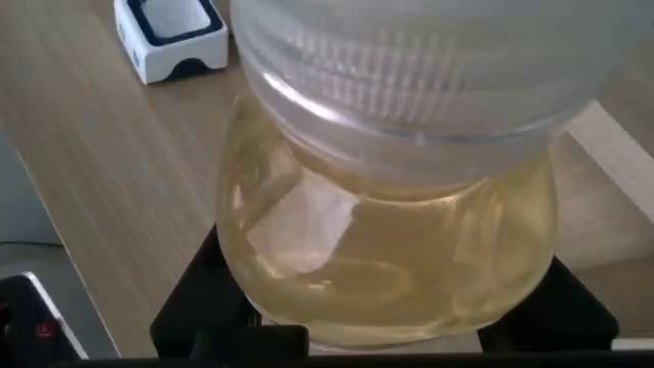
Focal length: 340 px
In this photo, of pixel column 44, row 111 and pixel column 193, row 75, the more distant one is pixel column 193, row 75.
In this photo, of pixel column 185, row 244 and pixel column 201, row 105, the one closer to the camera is pixel column 185, row 244.
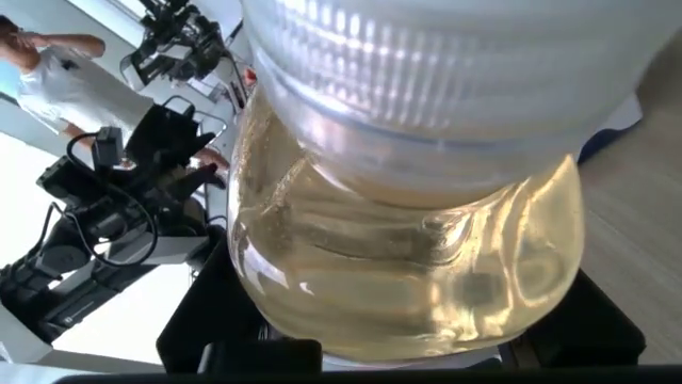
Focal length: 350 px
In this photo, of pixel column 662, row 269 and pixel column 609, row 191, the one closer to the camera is pixel column 662, row 269.
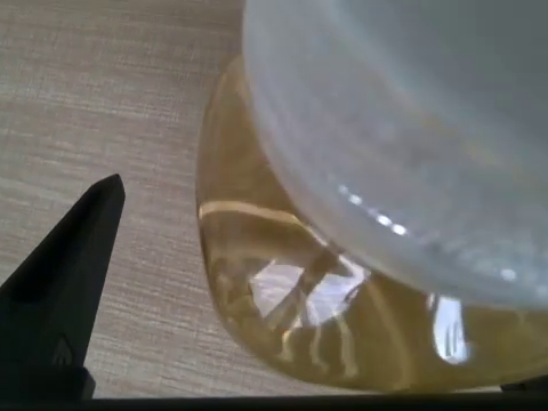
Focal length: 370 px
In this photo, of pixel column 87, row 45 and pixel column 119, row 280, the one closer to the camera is pixel column 119, row 280.
